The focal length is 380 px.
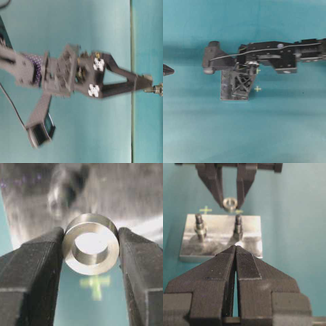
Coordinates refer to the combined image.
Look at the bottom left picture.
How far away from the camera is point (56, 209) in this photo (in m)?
0.178

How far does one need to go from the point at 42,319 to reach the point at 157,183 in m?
0.132

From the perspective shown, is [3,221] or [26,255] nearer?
[26,255]

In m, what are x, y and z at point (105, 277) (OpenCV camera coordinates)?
(0.018, 0.024, 0.280)

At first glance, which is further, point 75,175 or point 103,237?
point 75,175

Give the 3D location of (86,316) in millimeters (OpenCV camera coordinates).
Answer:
(4, 55, 295)

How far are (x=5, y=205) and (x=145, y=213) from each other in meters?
0.086

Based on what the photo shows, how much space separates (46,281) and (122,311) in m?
0.175

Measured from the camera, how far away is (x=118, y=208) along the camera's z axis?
0.232 m

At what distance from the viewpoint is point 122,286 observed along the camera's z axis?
0.282 m

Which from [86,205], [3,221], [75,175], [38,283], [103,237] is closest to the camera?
[38,283]

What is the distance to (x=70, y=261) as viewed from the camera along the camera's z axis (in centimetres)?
15.8

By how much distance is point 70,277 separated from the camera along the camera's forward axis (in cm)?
28.2

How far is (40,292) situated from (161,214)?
132 mm

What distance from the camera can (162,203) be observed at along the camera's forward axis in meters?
0.228

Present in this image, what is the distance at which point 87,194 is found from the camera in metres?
0.231

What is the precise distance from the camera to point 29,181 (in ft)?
0.754
